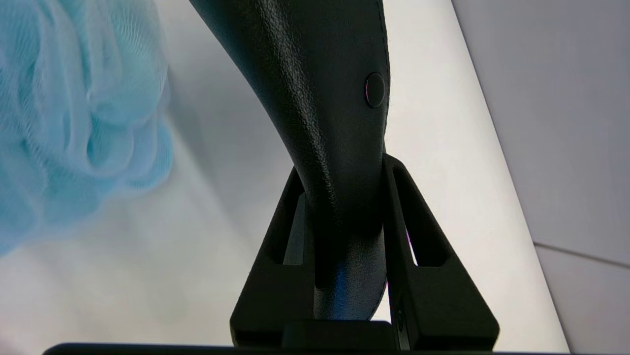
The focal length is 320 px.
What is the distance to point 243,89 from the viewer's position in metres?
0.31

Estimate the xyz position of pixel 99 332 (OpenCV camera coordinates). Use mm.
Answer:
(-157, 121, 255)

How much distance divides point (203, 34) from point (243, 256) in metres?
0.21

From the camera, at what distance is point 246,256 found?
31.9 cm

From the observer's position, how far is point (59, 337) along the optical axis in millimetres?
246

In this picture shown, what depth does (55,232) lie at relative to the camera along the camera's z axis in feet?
0.82

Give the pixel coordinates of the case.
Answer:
[324,98]

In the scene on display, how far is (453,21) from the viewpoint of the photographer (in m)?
0.36

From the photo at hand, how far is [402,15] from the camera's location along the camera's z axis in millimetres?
343

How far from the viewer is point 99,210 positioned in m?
0.26

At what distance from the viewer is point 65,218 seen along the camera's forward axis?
0.828 ft

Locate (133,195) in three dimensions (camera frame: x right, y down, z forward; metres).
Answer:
(-0.133, 0.006, 0.272)
